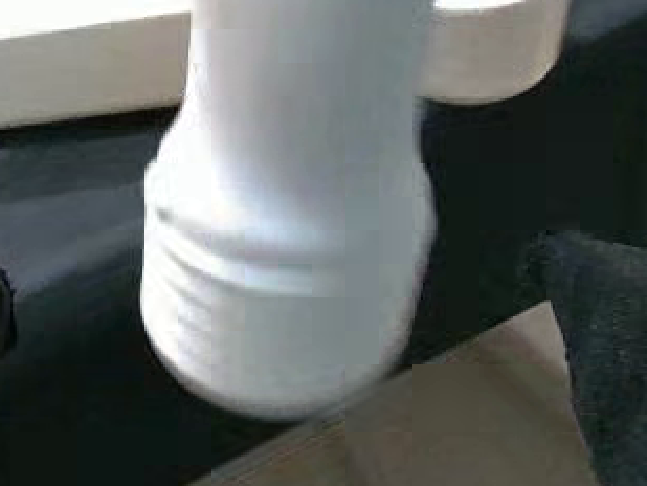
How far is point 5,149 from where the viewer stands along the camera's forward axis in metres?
0.226

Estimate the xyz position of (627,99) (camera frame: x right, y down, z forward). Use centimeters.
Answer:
(8.4, -4.1, 24.8)

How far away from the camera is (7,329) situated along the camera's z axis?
0.101 m

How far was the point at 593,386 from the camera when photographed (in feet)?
0.314

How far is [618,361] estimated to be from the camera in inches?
3.62

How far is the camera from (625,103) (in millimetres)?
249

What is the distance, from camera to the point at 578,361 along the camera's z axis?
0.099 m

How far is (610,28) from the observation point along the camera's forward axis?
0.238 metres

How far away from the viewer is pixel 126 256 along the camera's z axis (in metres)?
0.198

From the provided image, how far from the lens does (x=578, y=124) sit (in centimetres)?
24.4
